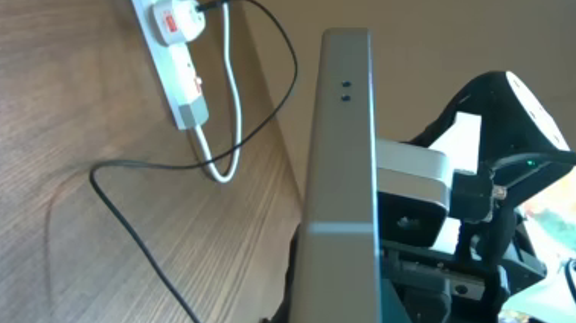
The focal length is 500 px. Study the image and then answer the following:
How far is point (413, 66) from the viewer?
92.2 centimetres

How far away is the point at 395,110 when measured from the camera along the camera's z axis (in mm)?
962

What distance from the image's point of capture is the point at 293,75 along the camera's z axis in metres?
0.968

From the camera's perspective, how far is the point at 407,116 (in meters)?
0.962

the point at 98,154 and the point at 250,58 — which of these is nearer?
the point at 98,154

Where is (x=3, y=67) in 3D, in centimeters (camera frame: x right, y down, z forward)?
(-19.6, -6.6, 36.2)

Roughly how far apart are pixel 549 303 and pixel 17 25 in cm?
44.5

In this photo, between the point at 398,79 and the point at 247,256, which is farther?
the point at 398,79

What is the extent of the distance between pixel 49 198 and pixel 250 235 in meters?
0.402

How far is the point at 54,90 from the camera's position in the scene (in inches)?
15.99

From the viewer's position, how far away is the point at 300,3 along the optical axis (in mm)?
906

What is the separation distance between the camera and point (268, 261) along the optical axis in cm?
80.9

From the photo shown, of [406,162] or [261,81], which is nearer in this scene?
[406,162]

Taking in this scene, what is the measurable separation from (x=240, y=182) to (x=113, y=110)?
0.996 ft

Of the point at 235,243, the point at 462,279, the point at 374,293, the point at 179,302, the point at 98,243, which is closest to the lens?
the point at 374,293

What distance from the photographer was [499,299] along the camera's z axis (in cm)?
22.2

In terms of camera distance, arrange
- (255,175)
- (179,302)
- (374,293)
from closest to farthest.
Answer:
(374,293) → (179,302) → (255,175)

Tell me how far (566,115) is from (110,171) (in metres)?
0.860

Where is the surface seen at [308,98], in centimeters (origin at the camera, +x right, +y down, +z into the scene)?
(4.3, -12.7, 98.4)

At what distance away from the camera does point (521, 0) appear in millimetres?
850

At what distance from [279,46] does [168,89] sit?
412 millimetres

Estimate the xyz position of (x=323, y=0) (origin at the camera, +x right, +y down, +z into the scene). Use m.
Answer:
(0.067, -0.298, 0.898)

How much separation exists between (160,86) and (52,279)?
0.261 metres
